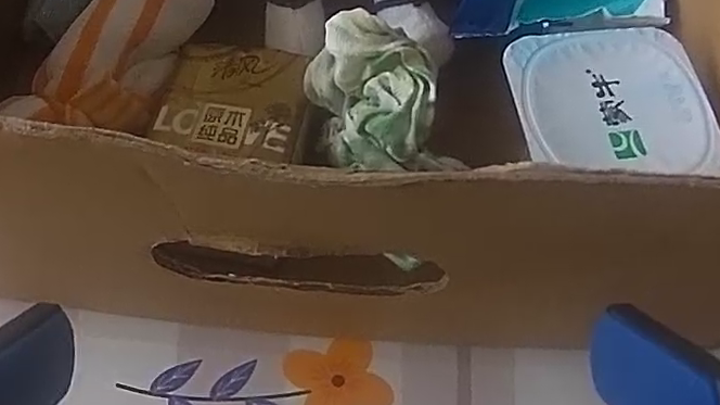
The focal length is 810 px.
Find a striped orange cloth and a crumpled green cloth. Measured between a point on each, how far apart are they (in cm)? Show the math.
Striped orange cloth: at (131, 35), depth: about 27.1 cm
Crumpled green cloth: at (375, 89), depth: about 22.5 cm
Gap across the image: about 8.3 cm
Depth gap = 27.1 - 22.5 = 4.6 cm
Straight-line distance = sqrt(gap across the image^2 + depth gap^2) = sqrt(8.3^2 + 4.6^2) = 9.5 cm
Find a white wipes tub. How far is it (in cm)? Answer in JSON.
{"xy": [614, 100], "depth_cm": 23.3}
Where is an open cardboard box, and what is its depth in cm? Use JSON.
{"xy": [316, 219], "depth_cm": 18.2}
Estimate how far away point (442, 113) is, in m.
0.291
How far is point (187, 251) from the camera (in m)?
0.215
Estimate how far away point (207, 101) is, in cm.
27.3
